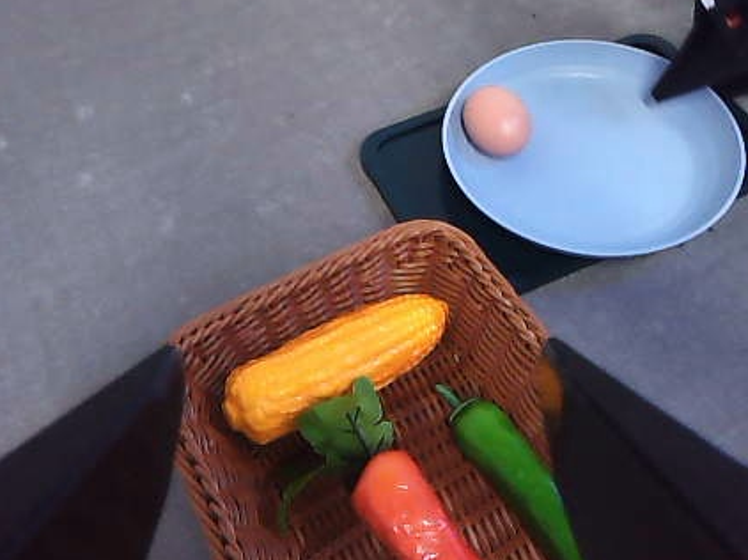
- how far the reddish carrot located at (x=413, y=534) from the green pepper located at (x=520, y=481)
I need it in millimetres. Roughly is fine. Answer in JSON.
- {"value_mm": 60}
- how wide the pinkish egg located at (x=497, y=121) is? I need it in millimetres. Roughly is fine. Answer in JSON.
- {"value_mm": 47}
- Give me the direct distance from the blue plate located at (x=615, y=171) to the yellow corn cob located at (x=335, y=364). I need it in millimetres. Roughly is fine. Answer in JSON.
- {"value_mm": 264}
